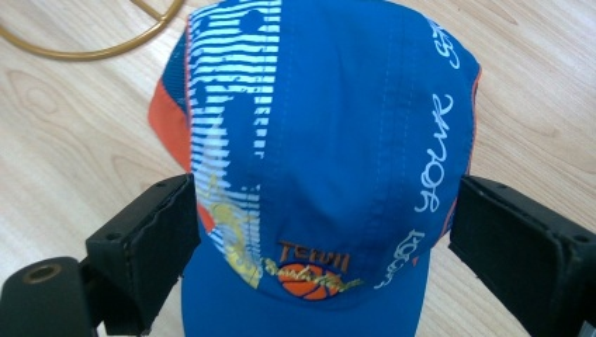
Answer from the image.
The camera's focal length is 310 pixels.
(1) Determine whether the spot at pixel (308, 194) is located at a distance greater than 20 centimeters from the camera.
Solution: no
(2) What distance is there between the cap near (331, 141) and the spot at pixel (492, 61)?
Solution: 19.8 centimeters
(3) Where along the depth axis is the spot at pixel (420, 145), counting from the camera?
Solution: 12.3 centimeters
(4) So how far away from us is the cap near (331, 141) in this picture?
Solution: 11.8 centimeters
